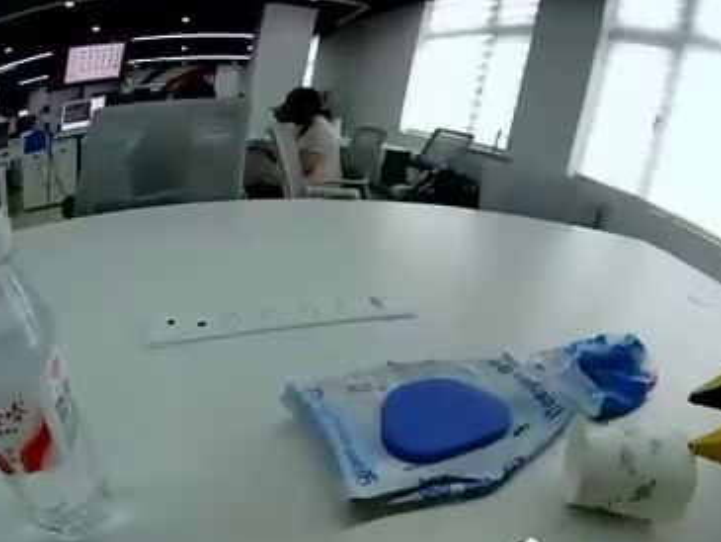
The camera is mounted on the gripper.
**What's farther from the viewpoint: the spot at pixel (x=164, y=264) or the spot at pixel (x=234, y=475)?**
The spot at pixel (x=164, y=264)

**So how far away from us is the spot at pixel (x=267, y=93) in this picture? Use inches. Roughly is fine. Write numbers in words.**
Two hundred six inches

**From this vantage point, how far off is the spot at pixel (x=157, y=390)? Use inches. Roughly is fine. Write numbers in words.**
Twelve inches

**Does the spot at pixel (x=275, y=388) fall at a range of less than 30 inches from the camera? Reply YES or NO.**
YES

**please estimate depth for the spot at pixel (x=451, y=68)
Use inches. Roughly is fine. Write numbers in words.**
One hundred forty-nine inches

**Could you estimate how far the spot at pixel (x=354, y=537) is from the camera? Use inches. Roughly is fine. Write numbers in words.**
Eight inches

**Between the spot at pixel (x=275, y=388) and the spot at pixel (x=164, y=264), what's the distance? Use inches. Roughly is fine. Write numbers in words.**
Thirteen inches

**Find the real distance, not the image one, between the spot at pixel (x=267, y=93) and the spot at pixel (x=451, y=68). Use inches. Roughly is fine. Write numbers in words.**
One hundred one inches

